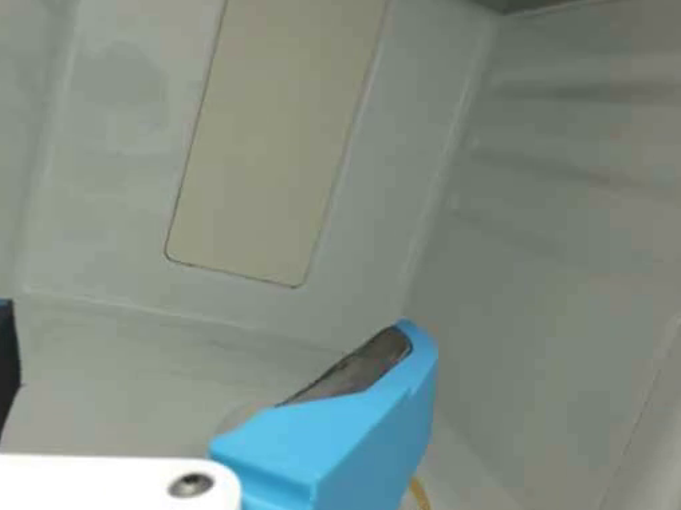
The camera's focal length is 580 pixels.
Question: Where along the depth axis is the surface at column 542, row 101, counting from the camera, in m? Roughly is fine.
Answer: 0.36 metres

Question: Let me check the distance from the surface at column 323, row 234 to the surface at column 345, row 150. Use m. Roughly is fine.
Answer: 0.06 metres

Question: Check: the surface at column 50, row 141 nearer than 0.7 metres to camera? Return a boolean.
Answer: True

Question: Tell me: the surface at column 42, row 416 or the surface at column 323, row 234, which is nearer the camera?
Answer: The surface at column 42, row 416

